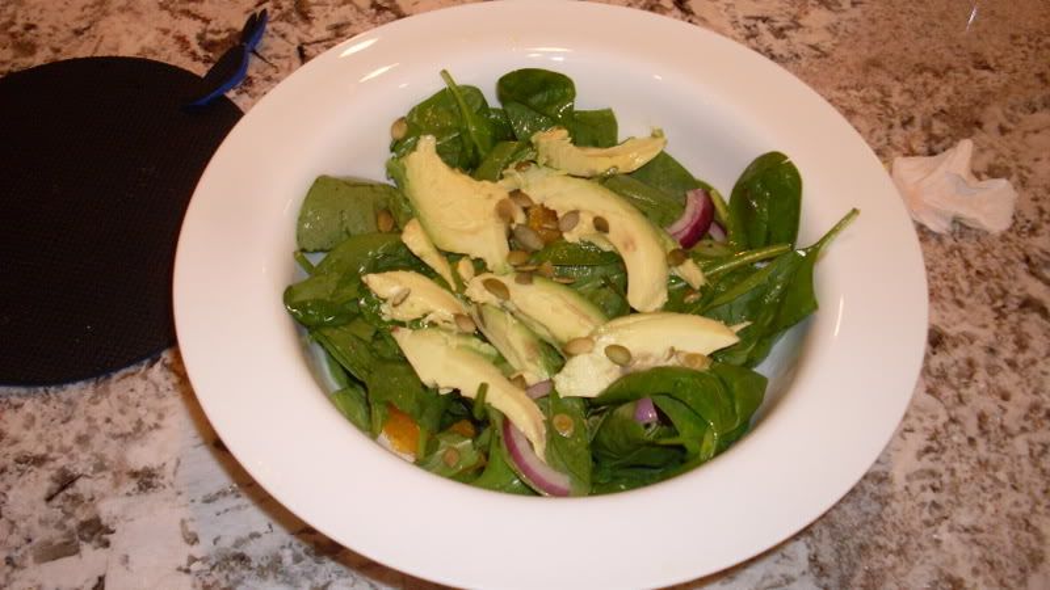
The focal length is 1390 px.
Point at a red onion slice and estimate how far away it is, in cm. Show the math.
Pixel: (533, 464)
Edge pixels: (503, 420), (561, 494)
Apparent size = √((561 - 503)² + (494 - 420)²) = 94 px
Real size ≈ 3.3 cm
Depth = focal length × real size / apparent size = 1390 × 3.3 / 94 = 48.8 cm
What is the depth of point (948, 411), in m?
0.581
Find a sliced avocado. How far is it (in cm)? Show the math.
Pixel: (642, 349)
Edge pixels: (554, 376), (723, 324)
Apparent size = √((723 - 554)² + (376 - 324)²) = 177 px
Real size ≈ 6.4 cm
Depth = focal length × real size / apparent size = 1390 × 6.4 / 177 = 50.3 cm
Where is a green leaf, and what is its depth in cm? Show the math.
Pixel: (679, 390)
Edge pixels: (614, 382), (733, 404)
Apparent size = √((733 - 614)² + (404 - 382)²) = 121 px
Real size ≈ 4.2 cm
Depth = focal length × real size / apparent size = 1390 × 4.2 / 121 = 48.2 cm
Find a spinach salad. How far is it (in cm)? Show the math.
Pixel: (547, 294)
Edge pixels: (303, 270), (807, 314)
Apparent size = √((807 - 303)² + (314 - 270)²) = 506 px
Real size ≈ 19.0 cm
Depth = focal length × real size / apparent size = 1390 × 19.0 / 506 = 52.2 cm
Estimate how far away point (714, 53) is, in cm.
56.8
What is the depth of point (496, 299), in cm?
50.9
